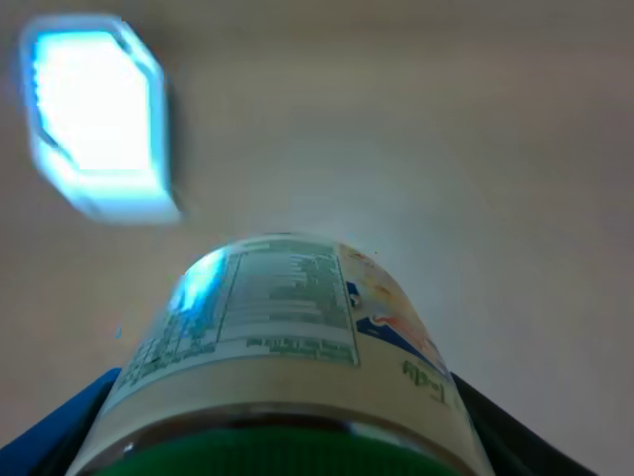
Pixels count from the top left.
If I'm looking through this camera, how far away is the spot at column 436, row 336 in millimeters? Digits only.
349

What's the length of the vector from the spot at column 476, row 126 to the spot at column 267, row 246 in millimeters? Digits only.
343

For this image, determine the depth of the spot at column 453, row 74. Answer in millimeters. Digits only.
399

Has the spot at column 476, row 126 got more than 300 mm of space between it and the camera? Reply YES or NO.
YES

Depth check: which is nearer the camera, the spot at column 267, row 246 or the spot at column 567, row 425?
spot at column 267, row 246

